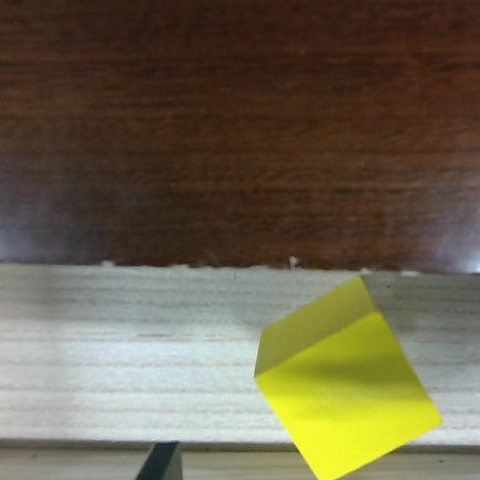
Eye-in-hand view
From where the fingers are now, what move reaches the block? Give all three directions. Answer: Shift 0.2 inches right, 0.5 inches up and 0.8 inches forward.
